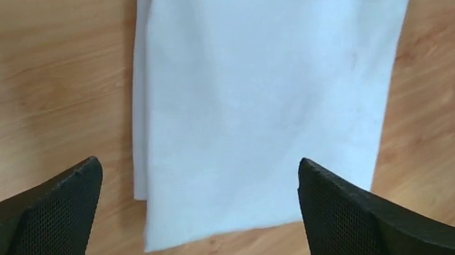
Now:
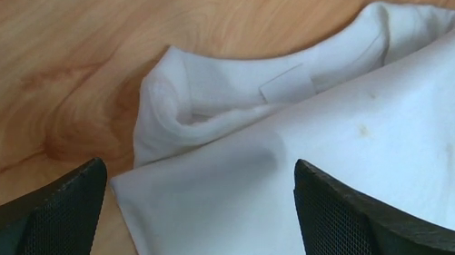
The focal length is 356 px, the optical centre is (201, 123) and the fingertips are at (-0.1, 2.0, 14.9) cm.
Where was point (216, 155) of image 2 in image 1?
out of view
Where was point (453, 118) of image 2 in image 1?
[363, 36]
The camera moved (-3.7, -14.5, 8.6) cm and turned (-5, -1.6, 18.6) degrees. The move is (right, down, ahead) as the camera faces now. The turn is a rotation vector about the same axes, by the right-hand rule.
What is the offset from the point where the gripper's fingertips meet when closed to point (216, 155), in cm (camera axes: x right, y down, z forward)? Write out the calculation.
Match in image 1: out of view, so can't triangulate
Depth by eye: about 15.2 cm
Right of the camera = (x - centre x) * depth / focal length = (216 - 201) * 15.2 / 356 = 0.6 cm
Down from the camera = (y - centre y) * depth / focal length = (155 - 123) * 15.2 / 356 = 1.4 cm
Offset = (right, down, depth) - fingertips = (0.6, 1.4, 15.2) - (-0.1, 2.0, 14.9) = (0.7, -0.6, 0.3) cm
Would closing now pinch that exact spot? maybe
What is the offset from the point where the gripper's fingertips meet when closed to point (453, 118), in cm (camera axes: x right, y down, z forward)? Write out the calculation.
Match in image 1: (363, 36)
Lens distortion: small
With the camera's turn undone = (363, 36) rotated by (5, 1.6, -18.6) degrees = (337, -50)
Shift in y = -50 - 118 = -168 px
Pixels from centre = -50 - 123 = -173 px
Depth = (focal length * move down - pixels from centre * move ahead) / shift = (356 * (-14.5) - (-173) * 8.6) / (-168) = (-5162 - (-1487.8)) / (-168) = -3674.2 / (-168) = 21.9 cm
Right of the camera: about 15.8 cm
Down from the camera: about -0.3 cm
Offset = (right, down, depth) - fingertips = (15.8, -0.3, 21.9) - (-0.1, 2.0, 14.9) = (15.9, -2.3, 7.0) cm
Would closing now pinch that exact spot? no
